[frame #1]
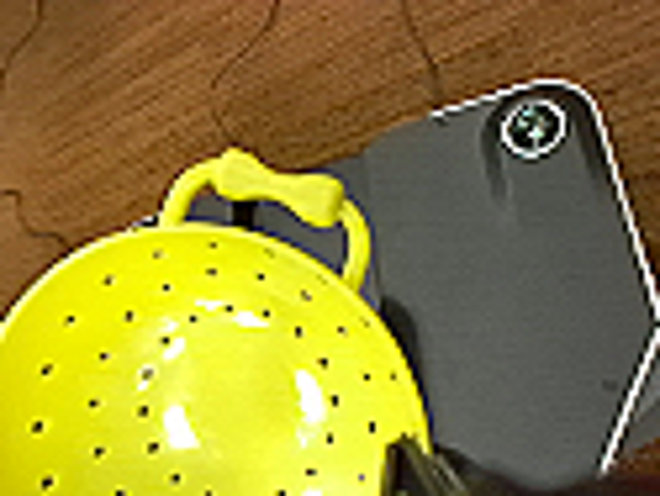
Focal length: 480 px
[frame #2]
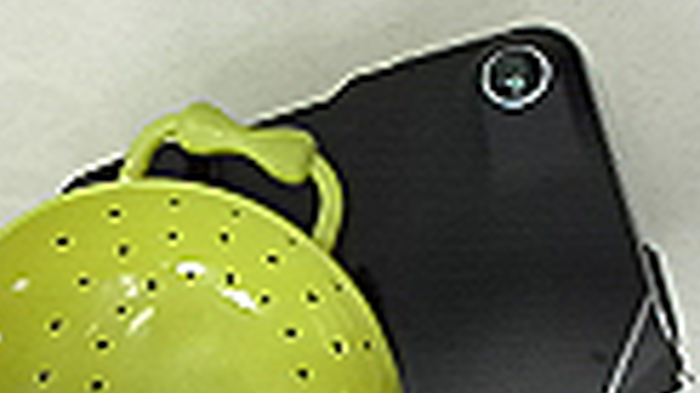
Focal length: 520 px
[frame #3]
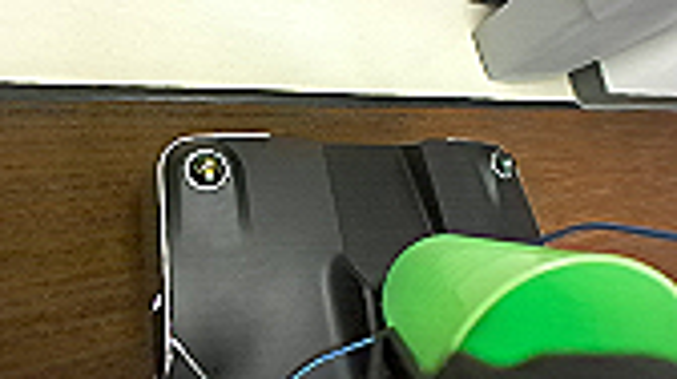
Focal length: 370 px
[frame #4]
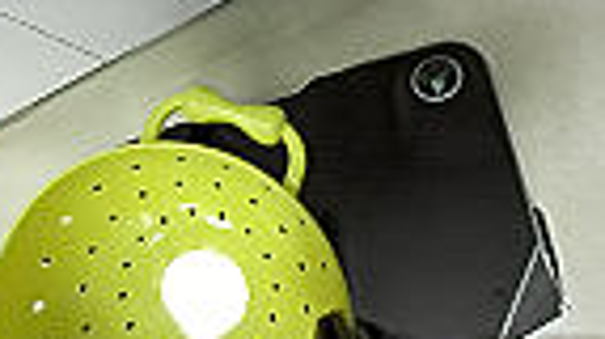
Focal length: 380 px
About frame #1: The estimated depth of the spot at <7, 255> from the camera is 125 cm.
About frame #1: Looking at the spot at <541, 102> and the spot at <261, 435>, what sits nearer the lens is the spot at <261, 435>.
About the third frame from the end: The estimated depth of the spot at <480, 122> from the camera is 45 cm.
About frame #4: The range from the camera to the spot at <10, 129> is 97 cm.
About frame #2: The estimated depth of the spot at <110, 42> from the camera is 94 cm.
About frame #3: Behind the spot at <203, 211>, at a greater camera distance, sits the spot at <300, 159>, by 8 cm.
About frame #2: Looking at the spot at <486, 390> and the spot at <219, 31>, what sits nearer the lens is the spot at <486, 390>.
